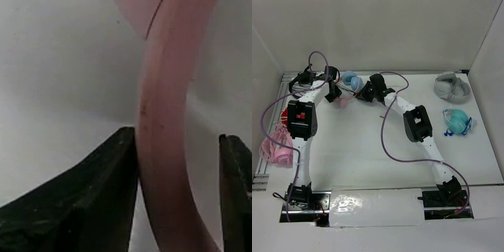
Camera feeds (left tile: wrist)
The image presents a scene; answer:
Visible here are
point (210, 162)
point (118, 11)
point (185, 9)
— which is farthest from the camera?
point (210, 162)

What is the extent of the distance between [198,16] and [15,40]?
5.8cm

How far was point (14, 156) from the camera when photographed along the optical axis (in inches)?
6.46

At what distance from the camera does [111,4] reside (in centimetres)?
14.6

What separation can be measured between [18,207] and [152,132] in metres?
0.046

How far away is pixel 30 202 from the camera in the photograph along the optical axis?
95 mm

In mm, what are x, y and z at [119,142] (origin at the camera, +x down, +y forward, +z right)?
(5, 135, -1)

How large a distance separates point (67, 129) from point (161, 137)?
4.4cm

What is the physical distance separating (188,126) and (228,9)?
0.042 metres

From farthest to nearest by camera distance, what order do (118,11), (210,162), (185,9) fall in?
(210,162)
(118,11)
(185,9)

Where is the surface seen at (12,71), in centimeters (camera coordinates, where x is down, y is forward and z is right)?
(-1.7, 15.2, -3.4)

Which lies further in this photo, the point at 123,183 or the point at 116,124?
the point at 116,124

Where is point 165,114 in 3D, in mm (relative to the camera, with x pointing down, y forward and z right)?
(-3, 126, 10)

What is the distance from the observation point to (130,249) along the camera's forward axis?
0.183 m

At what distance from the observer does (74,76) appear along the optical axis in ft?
0.507

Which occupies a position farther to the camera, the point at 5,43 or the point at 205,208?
the point at 205,208

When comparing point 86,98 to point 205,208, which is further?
point 205,208

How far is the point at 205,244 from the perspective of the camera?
0.140 metres

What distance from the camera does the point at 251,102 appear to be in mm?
164

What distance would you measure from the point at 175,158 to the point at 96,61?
43 mm

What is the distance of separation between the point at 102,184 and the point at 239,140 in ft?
0.150

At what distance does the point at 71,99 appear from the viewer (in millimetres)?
158

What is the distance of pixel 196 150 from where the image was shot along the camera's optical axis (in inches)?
6.66
